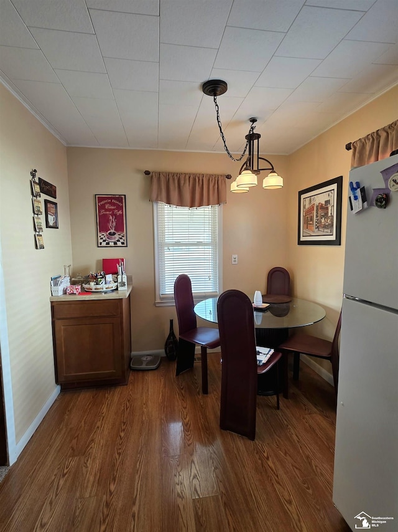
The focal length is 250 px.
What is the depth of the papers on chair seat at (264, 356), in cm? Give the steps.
Edge pixels: (260, 346), (260, 366)
Real size ≈ 17.2 cm
Size in the image = 366 - 346 = 20 px
Depth = focal length × real size / size in the image = 250 × 17.2 / 20 = 215.0 cm
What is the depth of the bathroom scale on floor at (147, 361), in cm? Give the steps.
Edge pixels: (130, 362), (160, 362)
Real size ≈ 36.3 cm
Size in the image = 160 - 130 = 30 px
Depth = focal length × real size / size in the image = 250 × 36.3 / 30 = 302.5 cm
